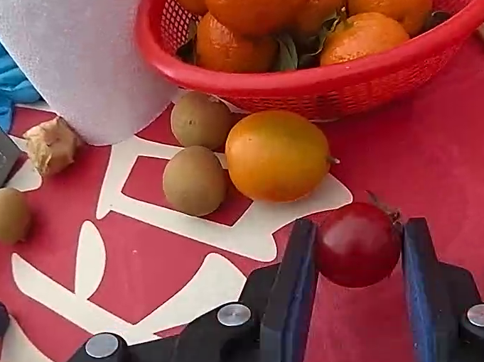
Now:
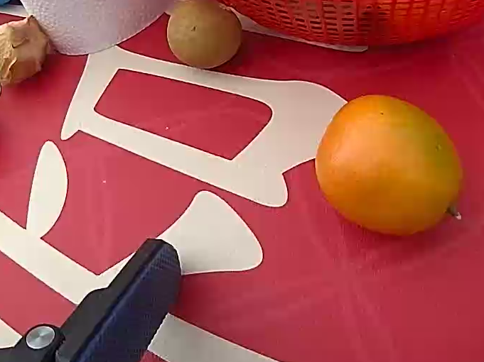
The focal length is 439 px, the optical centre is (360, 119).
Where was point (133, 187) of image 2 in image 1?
[157, 254]
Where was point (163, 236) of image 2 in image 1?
[182, 291]
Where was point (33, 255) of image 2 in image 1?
[82, 313]
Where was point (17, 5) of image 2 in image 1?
[45, 104]
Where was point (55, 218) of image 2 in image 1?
[97, 283]
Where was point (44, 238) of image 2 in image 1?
[90, 299]
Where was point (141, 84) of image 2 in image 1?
[157, 168]
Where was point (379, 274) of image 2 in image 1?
[351, 310]
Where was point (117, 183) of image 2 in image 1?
[144, 252]
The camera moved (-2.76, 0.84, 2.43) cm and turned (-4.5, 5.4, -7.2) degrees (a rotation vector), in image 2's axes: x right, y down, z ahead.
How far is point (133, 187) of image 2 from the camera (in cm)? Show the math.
Match in image 1: (157, 254)
Lens distortion: too large to triangulate
Estimated depth ≈ 12.5 cm
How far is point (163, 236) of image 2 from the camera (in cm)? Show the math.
Match in image 1: (182, 291)
Lens distortion: too large to triangulate
Estimated depth ≈ 11.6 cm
